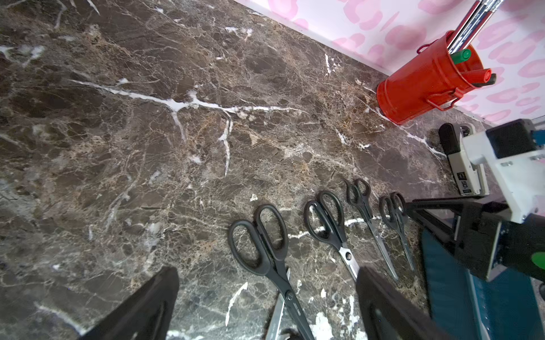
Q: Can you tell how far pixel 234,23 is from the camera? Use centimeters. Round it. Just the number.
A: 29
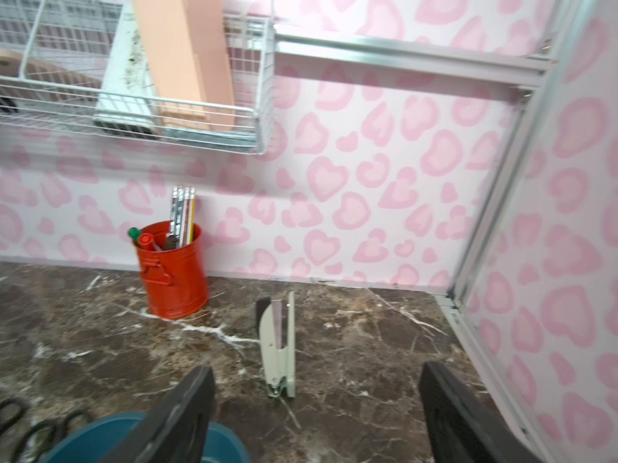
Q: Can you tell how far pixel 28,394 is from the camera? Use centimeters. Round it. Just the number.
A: 30
